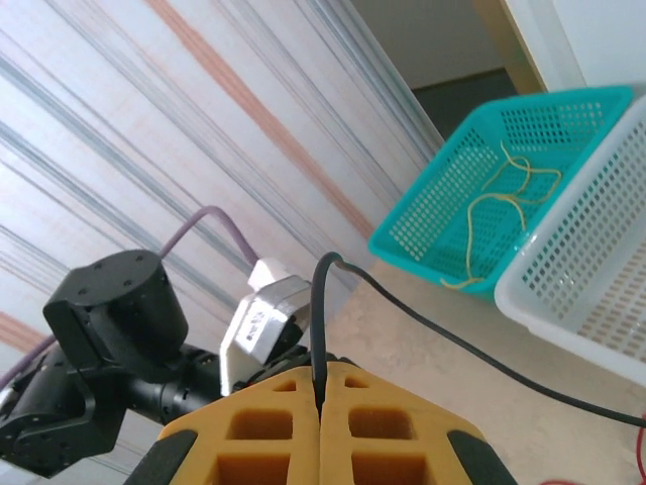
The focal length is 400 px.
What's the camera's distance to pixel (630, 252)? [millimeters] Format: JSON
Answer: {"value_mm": 471}
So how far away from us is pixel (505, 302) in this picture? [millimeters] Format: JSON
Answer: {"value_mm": 424}
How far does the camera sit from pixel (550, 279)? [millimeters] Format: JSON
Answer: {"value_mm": 456}
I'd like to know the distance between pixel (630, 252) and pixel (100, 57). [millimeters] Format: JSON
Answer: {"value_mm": 772}
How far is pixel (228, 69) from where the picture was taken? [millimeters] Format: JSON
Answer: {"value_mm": 686}
